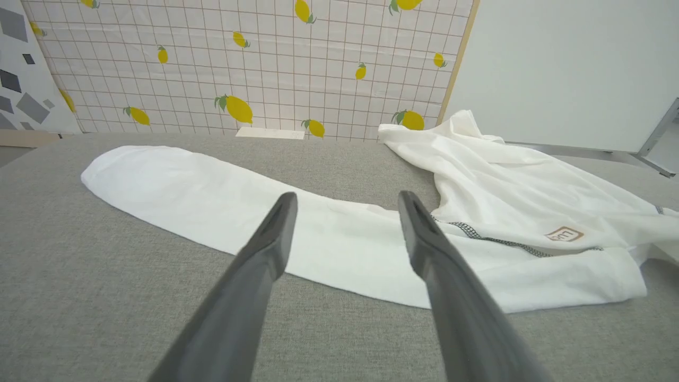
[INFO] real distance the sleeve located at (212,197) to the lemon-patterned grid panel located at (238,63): 0.669 meters.
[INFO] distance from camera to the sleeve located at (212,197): 0.261 meters.
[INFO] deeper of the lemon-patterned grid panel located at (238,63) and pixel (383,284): The lemon-patterned grid panel located at (238,63).
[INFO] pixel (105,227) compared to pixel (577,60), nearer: Pixel (105,227).
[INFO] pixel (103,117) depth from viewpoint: 0.871 meters.
